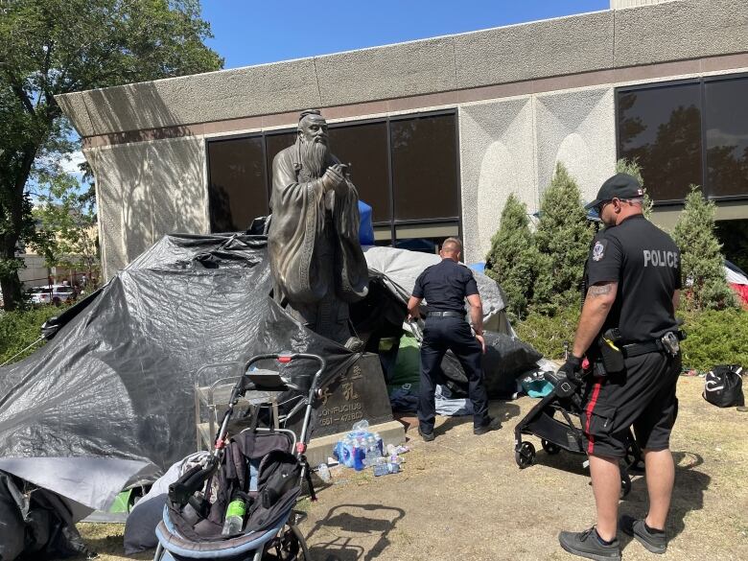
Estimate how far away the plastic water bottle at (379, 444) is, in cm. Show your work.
Endpoints: (377, 433), (380, 455)
Physical span ≈ 18.9 cm
Span in pixels = √((380 − 377)² + (455 − 433)²) = 22 px
Focal length ≈ 610 px
Distance from the camera = focal length × physical span / span in pixels = 610 × 18.9 / 22 = 524.0 cm
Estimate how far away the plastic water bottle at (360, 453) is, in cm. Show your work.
Endpoints: (358, 440), (358, 471)
Physical span ≈ 24.9 cm
Span in pixels = 471 − 440 = 31 px
Distance from the camera = focal length × physical span / span in pixels = 610 × 24.9 / 31 = 490.0 cm
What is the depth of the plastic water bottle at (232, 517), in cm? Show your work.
Endpoints: (239, 497), (230, 535)
Physical span ≈ 17.2 cm
Span in pixels = √((239 − 230)² + (535 − 497)²) = 39 px
Distance from the camera = focal length × physical span / span in pixels = 610 × 17.2 / 39 = 269.0 cm
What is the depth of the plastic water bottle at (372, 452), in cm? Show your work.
Endpoints: (376, 434), (370, 466)
Physical span ≈ 27.0 cm
Span in pixels = √((376 − 370)² + (466 − 434)²) = 33 px
Distance from the camera = focal length × physical span / span in pixels = 610 × 27.0 / 33 = 499.1 cm
